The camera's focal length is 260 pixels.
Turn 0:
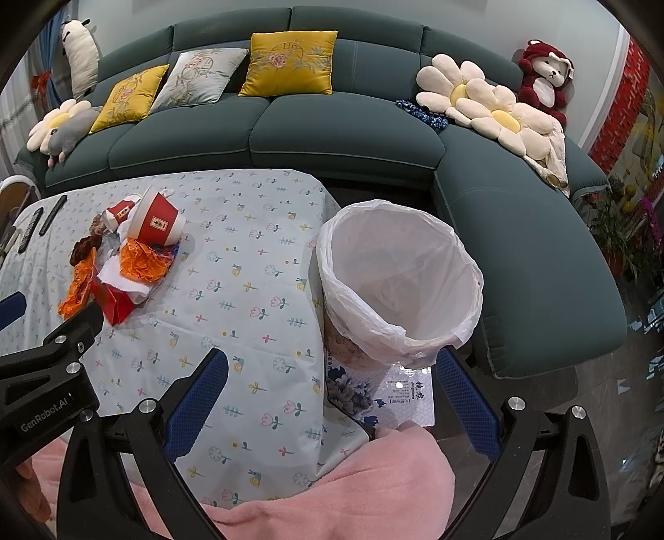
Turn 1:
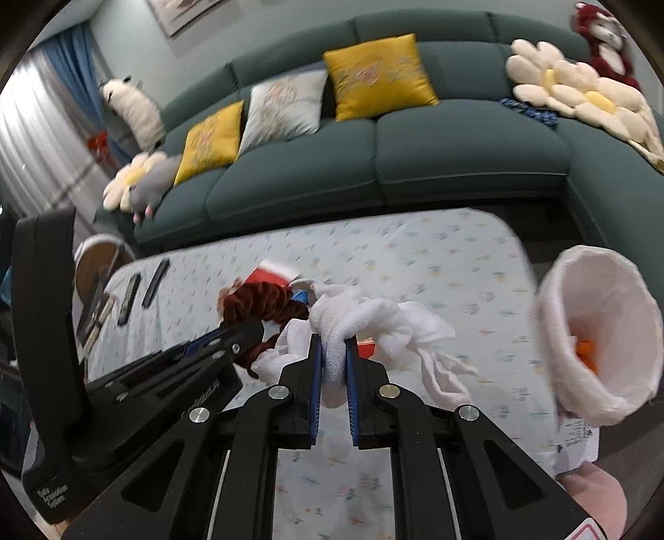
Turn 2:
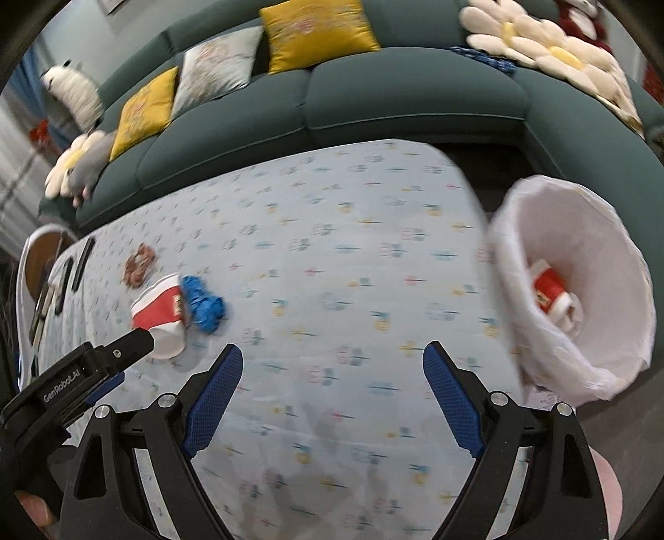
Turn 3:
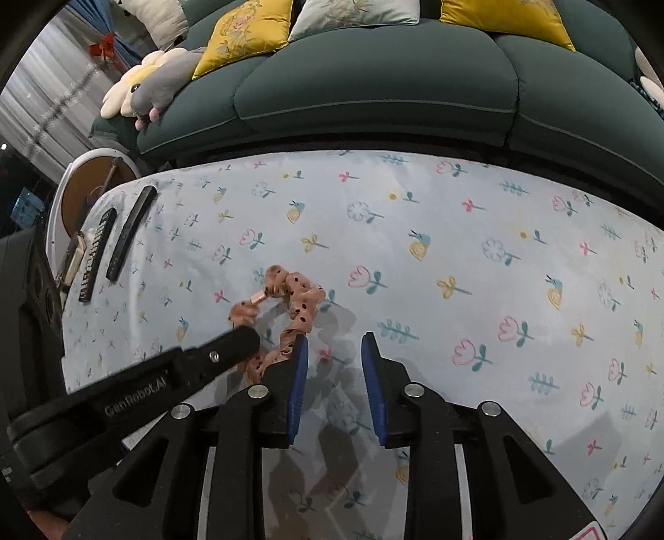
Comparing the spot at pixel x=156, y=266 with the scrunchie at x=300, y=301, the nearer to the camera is the scrunchie at x=300, y=301.
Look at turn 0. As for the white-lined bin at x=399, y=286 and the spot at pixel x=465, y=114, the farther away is the spot at pixel x=465, y=114.
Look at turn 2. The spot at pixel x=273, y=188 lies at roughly 0.326 metres from the camera.
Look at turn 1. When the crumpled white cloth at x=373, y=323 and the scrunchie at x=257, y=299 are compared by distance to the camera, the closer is the crumpled white cloth.
